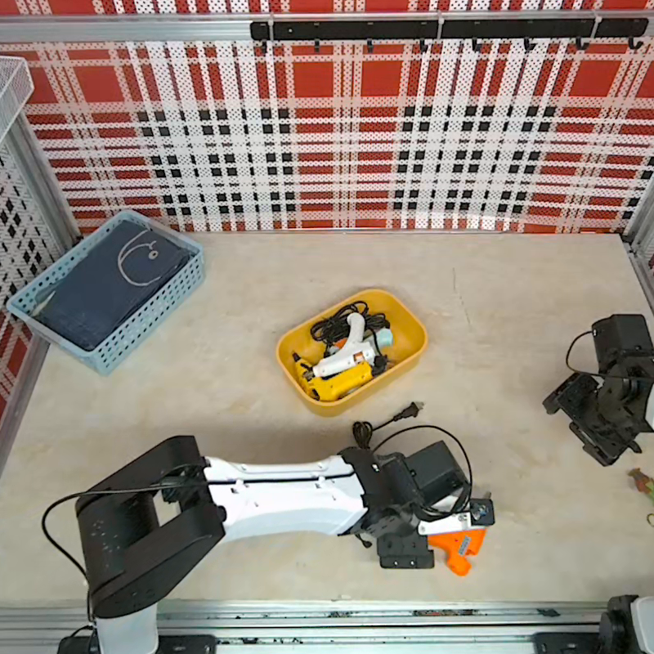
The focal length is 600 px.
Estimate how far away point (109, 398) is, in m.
1.008
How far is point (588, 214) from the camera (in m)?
1.246
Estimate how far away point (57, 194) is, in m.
1.198
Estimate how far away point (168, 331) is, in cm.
109.1
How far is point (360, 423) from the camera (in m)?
0.953
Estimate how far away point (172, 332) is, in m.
1.086
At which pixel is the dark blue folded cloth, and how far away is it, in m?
(132, 259), 1.093 m
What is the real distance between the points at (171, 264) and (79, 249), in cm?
19.6
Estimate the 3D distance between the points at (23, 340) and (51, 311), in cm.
10.0
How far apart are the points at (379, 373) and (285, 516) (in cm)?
45.8
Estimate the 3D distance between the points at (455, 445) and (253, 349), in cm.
46.6
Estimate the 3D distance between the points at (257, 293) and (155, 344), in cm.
21.4
